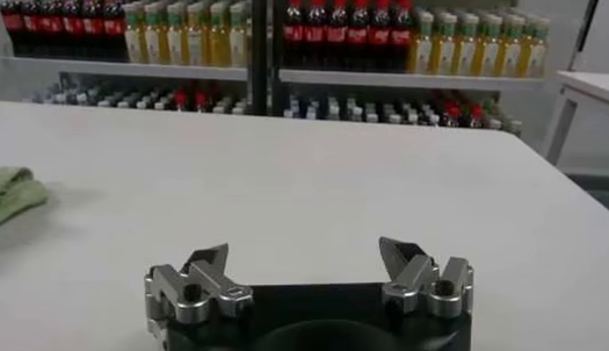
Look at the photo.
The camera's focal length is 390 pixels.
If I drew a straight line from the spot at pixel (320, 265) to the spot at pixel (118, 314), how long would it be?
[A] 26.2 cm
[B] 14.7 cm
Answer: B
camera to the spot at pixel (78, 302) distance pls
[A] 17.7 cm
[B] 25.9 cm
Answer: B
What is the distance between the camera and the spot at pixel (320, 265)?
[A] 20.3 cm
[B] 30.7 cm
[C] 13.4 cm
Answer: B
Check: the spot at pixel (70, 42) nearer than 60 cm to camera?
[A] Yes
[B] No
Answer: B
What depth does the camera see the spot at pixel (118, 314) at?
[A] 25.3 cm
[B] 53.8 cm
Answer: A
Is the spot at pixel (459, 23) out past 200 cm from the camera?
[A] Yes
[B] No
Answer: B
